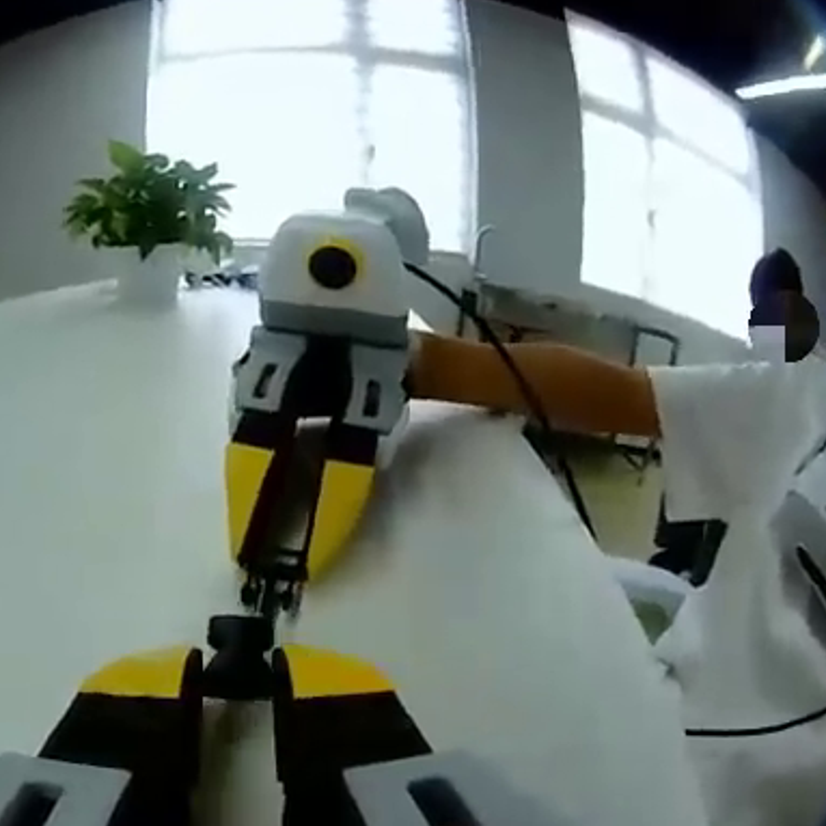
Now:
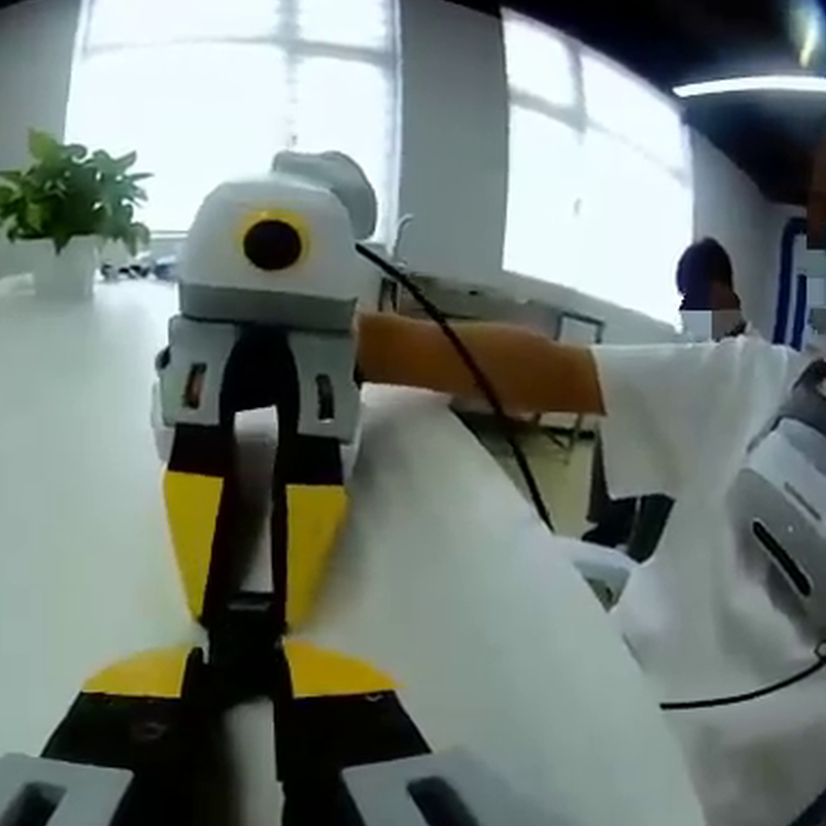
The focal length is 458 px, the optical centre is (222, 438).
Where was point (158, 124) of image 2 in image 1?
[235, 133]
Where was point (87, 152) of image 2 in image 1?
[169, 162]
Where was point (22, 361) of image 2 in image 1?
[110, 365]
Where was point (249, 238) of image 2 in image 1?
[313, 261]
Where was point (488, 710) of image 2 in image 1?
[514, 701]
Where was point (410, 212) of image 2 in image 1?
[489, 222]
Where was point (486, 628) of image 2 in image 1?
[522, 628]
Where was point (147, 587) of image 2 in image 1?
[222, 572]
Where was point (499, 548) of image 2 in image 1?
[545, 557]
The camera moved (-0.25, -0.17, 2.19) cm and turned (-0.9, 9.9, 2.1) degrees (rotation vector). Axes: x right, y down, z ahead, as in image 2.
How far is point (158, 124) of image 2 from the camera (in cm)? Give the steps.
Same point in image 1: (235, 133)
Lens distortion: too large to triangulate
Estimated depth ≈ 192.9 cm
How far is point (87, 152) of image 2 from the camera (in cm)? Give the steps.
Same point in image 1: (169, 162)
Lens distortion: too large to triangulate
Estimated depth ≈ 83.6 cm
